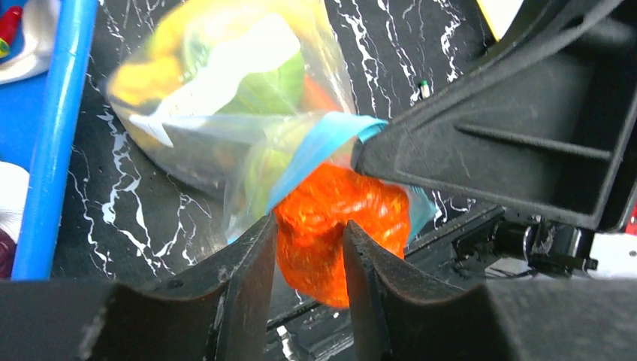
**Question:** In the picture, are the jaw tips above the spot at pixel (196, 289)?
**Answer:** yes

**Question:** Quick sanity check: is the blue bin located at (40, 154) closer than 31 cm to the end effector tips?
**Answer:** yes

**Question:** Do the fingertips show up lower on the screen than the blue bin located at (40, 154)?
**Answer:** yes

